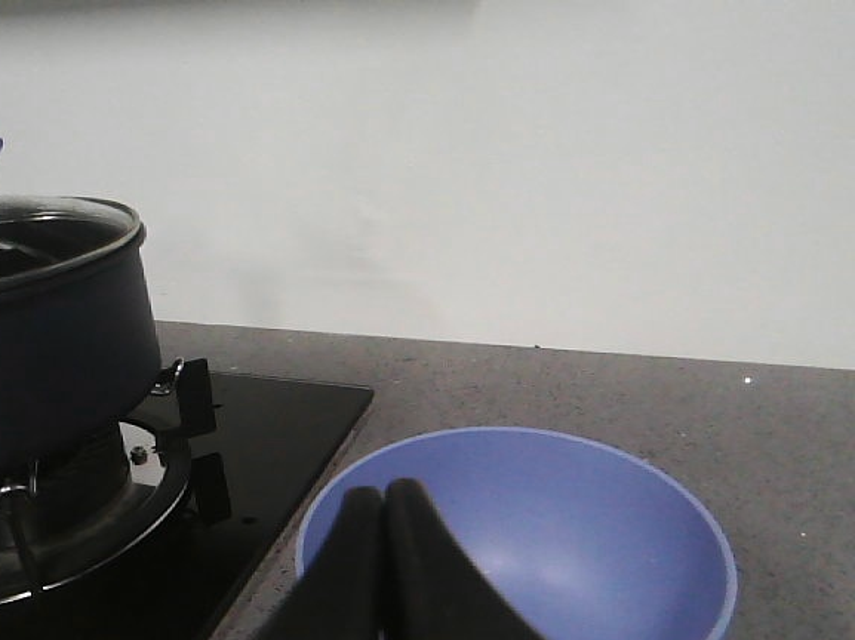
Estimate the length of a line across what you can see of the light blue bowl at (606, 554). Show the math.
True size ≈ 14.8 cm
Edge pixels: (347, 468), (729, 618)
Size in the image = sqrt((729 - 347)^2 + (618 - 468)^2) = 410 px
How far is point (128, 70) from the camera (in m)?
0.584
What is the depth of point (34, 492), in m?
0.329
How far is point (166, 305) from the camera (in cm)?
66.8
